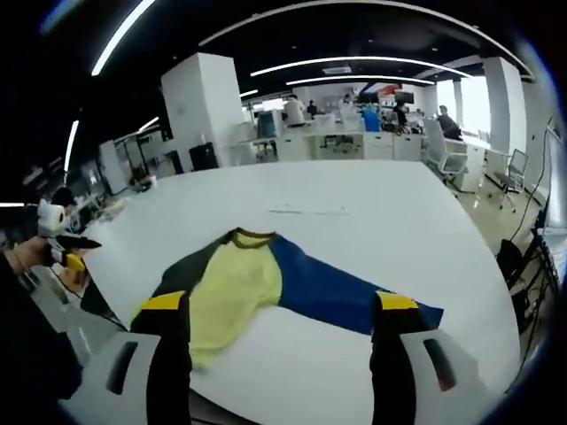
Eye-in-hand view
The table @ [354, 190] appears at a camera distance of 0.683 m.
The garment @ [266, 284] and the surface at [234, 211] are 0.408 m apart.
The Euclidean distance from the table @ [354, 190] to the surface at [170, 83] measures 3.644 m.
